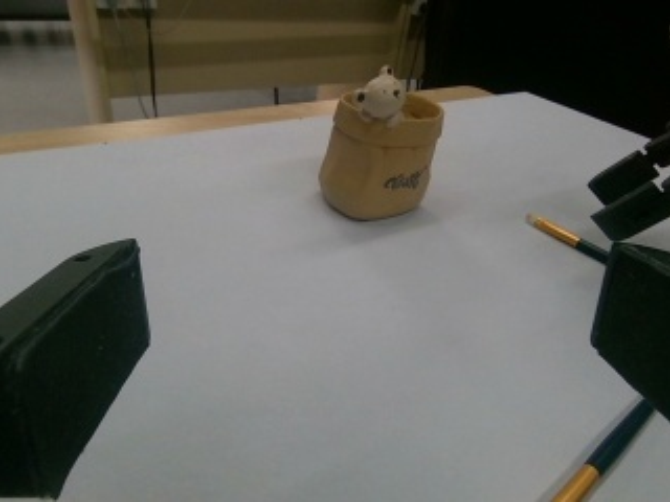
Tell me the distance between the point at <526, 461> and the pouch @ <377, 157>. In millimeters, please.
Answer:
198
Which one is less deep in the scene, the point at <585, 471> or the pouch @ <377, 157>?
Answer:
point at <585, 471>
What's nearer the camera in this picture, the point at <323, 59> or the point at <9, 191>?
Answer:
point at <9, 191>
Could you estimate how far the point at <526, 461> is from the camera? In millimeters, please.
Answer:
196
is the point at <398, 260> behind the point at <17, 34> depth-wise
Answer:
No
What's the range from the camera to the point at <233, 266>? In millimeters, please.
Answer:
278
